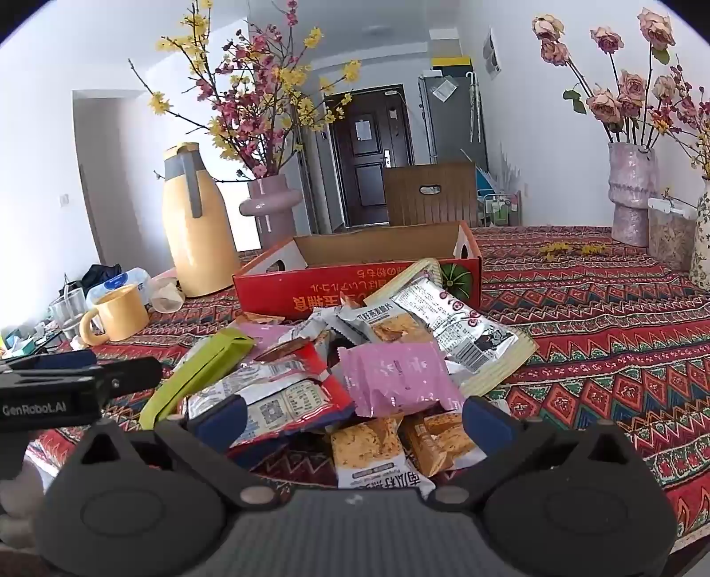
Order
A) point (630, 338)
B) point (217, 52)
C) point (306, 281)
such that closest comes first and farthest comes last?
point (630, 338), point (306, 281), point (217, 52)

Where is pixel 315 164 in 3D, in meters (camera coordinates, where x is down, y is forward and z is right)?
(-1.961, 3.820, -0.515)

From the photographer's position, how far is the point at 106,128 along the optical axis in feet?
8.331

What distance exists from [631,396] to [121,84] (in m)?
4.055

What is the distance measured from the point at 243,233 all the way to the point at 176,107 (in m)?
1.603

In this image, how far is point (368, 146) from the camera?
14.389ft

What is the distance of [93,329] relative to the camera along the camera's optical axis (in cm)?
48.2

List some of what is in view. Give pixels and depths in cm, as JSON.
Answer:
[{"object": "pink packet", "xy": [395, 377], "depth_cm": 24.3}]

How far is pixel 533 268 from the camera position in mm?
487

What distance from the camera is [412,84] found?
3.633 metres

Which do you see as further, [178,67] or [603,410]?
[178,67]

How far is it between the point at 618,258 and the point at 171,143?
369.9 cm

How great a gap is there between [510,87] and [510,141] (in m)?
0.424

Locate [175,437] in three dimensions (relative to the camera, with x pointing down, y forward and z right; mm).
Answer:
(29, 69, -44)

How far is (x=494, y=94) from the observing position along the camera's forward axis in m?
1.919

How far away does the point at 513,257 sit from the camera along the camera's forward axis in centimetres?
55.0

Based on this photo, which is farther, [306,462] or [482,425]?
[306,462]

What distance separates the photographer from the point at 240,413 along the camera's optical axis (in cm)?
11.4
